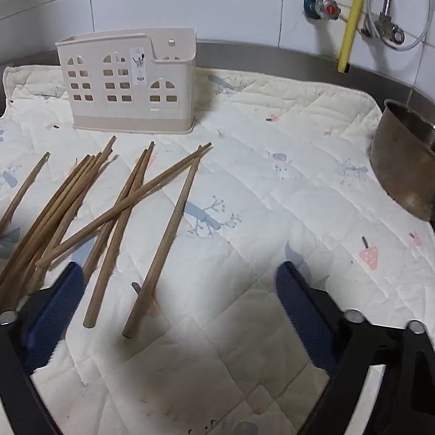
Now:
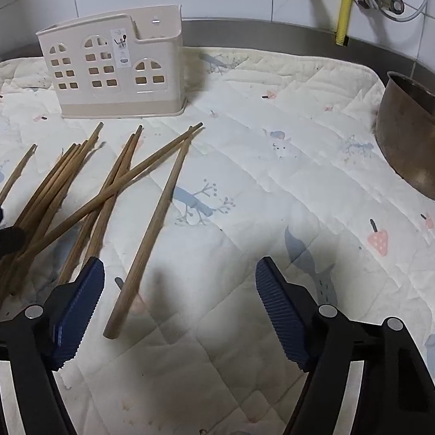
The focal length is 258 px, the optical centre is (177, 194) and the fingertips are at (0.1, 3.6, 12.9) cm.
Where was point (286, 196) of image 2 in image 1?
[286, 214]
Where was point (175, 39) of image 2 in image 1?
[190, 62]
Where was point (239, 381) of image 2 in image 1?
[245, 376]
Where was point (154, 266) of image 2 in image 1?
[168, 273]
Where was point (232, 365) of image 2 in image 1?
[238, 362]
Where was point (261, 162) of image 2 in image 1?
[264, 182]
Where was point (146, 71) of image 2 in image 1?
[160, 90]
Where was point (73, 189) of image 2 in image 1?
[88, 199]
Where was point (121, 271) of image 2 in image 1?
[137, 277]
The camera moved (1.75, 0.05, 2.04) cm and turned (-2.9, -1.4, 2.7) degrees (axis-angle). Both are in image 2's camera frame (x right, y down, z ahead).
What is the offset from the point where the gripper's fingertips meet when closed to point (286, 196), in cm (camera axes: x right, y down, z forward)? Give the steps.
In image 1: (286, 214)
Lens distortion: small
Without the rotation = (286, 214) rotated by (2.9, 1.4, -2.7) degrees = (294, 196)
Shift in x = 294 - 286 = 8 px, too small to triangulate
Depth ≈ 22.2 cm
Right of the camera ≈ 10.0 cm
Down from the camera ≈ 0.2 cm
From the fingertips = (right, down, depth) - fingertips = (10.0, 0.2, 22.2) - (0.1, 3.6, 12.9) = (9.9, -3.4, 9.3) cm
If I closed now, would that point be between the fingertips? no
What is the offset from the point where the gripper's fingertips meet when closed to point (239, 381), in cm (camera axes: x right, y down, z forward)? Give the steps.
In image 1: (245, 376)
Lens distortion: significant, but it mostly cancels in the depth
Without the rotation = (245, 376) rotated by (2.9, 1.4, -2.7) degrees = (257, 355)
Shift in y = 355 - 381 = -26 px
Pixels from centre = 355 - 194 = 161 px
Depth = (focal length · move down - pixels from centre · move ahead) / shift = (258 · 0.05 - 161 · 2.04) / (-26) = (12.9 - 328.44) / (-26) = -315.54 / (-26) = 12.1 cm
Right of the camera ≈ 3.7 cm
Down from the camera ≈ 11.2 cm
From the fingertips = (right, down, depth) - fingertips = (3.7, 11.2, 12.1) - (0.1, 3.6, 12.9) = (3.6, 7.6, -0.8) cm
If I closed now, would that point be between the fingertips? no
